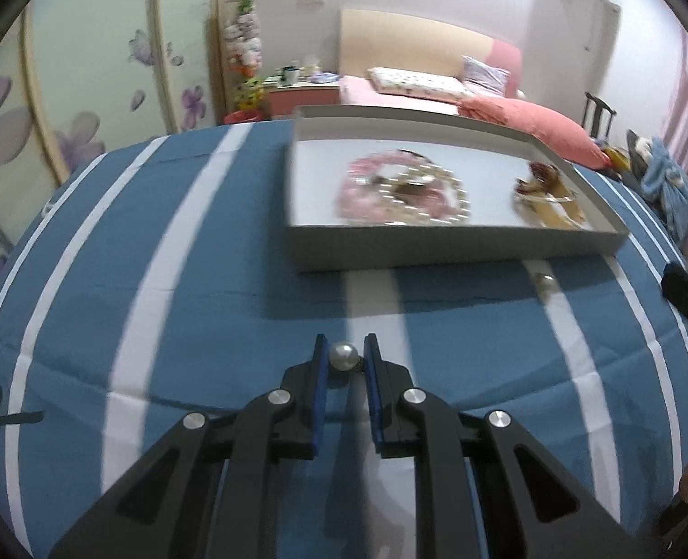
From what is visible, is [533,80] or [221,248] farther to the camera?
[533,80]

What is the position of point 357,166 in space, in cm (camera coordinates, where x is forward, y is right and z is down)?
(20.2, 1.0, -8.6)

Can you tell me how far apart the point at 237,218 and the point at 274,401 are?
0.479ft

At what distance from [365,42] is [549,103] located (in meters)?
1.812

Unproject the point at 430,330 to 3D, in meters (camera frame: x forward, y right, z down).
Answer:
(0.137, 0.044, 0.026)

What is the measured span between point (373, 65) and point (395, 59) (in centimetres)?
17.1

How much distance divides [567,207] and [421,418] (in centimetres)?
25.8

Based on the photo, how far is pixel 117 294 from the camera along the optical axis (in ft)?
0.453

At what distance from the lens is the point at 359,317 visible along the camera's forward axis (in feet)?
0.461

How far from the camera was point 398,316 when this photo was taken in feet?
0.465

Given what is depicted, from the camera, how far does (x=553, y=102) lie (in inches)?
66.01

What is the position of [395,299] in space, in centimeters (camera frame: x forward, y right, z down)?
(14.8, 2.7, 1.1)

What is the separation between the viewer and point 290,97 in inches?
59.06

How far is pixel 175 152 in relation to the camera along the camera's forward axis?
0.854 feet

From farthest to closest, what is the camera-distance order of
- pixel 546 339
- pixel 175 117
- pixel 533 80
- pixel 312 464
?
1. pixel 533 80
2. pixel 175 117
3. pixel 546 339
4. pixel 312 464

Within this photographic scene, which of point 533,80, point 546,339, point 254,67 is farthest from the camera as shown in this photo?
point 533,80

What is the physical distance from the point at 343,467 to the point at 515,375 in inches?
3.83

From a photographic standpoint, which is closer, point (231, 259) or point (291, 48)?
point (231, 259)

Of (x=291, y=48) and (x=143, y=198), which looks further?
(x=291, y=48)

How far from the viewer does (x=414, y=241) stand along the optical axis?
0.471 feet

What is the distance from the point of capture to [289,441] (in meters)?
0.065

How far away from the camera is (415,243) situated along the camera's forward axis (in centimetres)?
14.5

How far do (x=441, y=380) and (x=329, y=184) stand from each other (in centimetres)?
16.4
